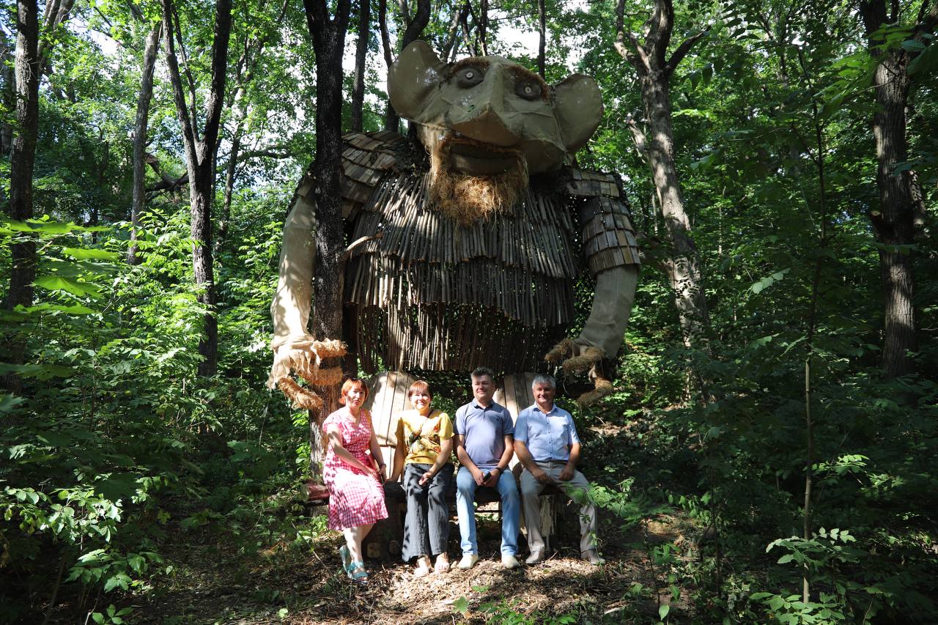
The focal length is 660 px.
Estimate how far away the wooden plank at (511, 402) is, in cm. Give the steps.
Edge pixels: (507, 375), (514, 424)
Physical span ≈ 30.1 cm
Span in the image = sqrt((514 - 507)^2 + (424 - 375)^2) = 49 px
Distance from the camera = focal length * physical span / span in the image = 660 * 30.1 / 49 = 405.4 cm
